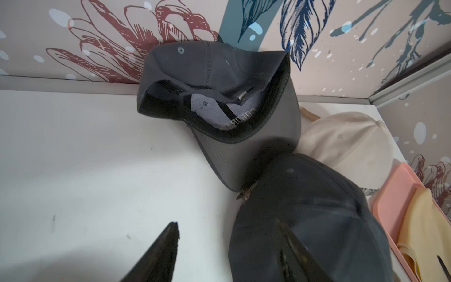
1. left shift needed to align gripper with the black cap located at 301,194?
No
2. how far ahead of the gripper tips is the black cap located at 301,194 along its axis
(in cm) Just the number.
5.9
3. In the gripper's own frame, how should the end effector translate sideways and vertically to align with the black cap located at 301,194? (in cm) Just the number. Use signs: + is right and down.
[8.0, 3.5]
